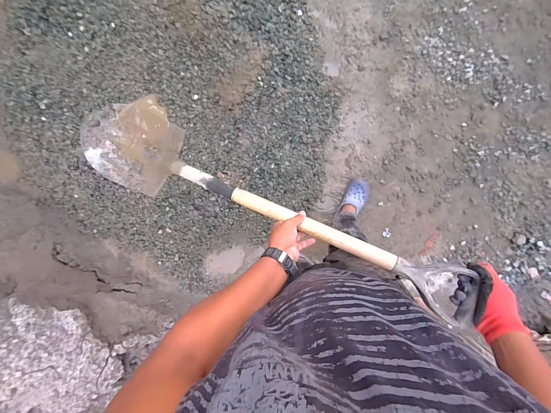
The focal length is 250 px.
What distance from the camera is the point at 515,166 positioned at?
121.0 centimetres

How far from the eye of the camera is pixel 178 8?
44.52 inches

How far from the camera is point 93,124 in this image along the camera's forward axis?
2.271ft

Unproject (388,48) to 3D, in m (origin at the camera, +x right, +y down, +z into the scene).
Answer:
(0.549, -0.767, 1.203)

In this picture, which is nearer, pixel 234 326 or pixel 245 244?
pixel 234 326

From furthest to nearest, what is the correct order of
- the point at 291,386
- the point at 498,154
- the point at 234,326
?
the point at 498,154 → the point at 234,326 → the point at 291,386

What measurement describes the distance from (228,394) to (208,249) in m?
1.249

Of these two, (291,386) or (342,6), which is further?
(342,6)

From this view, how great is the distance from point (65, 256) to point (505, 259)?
2.196m

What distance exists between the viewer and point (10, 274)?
1.195 meters

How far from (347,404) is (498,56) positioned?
1603 mm

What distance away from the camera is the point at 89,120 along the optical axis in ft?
2.252

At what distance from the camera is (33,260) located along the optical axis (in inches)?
46.94

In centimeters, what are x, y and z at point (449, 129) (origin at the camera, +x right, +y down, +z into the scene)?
(86.2, -38.2, 123.2)

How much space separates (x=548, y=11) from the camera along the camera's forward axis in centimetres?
111.7

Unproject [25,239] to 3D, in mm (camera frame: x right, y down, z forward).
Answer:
(-1216, 160, 1208)

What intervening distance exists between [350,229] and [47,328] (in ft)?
4.488

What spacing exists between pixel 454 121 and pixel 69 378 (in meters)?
2.158

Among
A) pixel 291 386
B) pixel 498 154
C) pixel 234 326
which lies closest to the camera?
pixel 291 386

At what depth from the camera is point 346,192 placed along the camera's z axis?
4.247ft

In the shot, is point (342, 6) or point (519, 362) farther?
point (342, 6)

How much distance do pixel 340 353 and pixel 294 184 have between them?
1.070m

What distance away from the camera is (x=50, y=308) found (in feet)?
3.525
